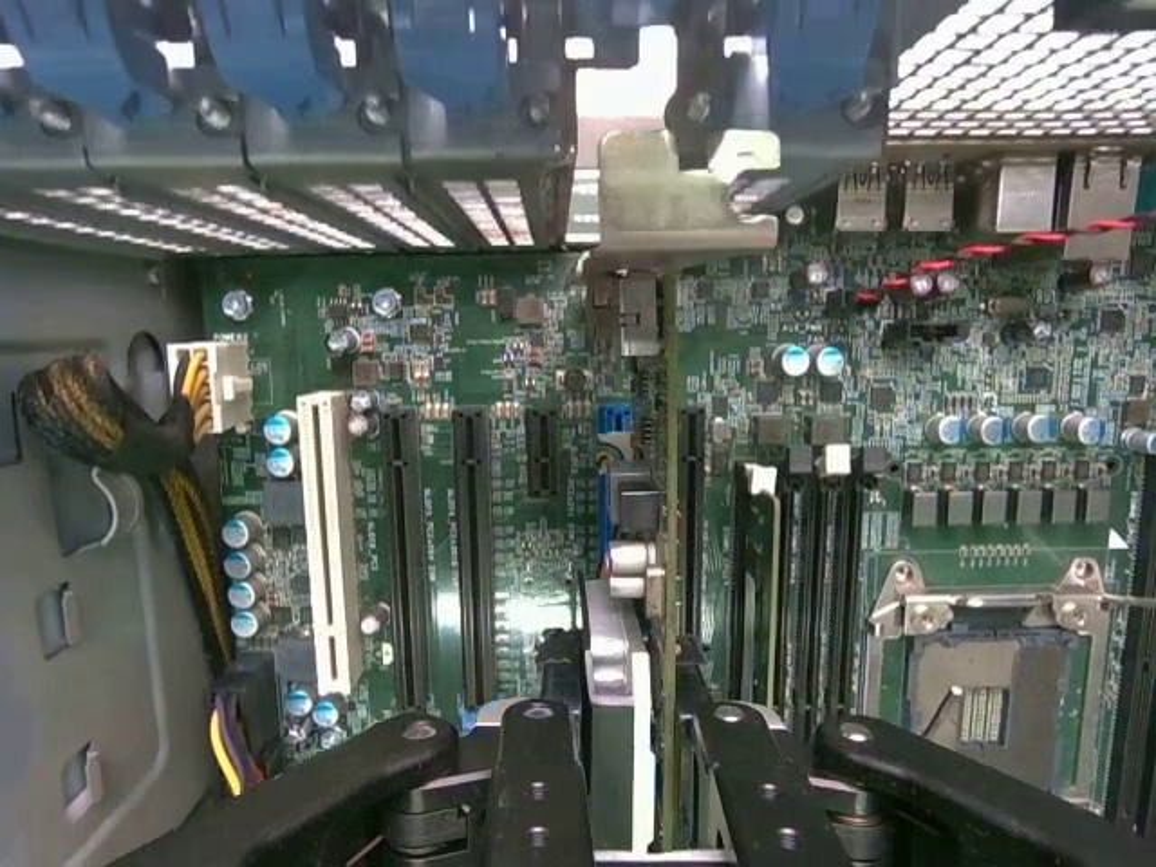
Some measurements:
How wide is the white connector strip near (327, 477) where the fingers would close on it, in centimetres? roughly 1.3 cm
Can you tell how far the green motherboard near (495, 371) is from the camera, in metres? roughly 0.204 m
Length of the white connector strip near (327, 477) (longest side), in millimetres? roughly 86 mm
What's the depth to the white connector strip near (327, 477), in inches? roughly 7.7 in
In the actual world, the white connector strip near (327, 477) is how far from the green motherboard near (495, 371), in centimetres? roughly 5.5 cm
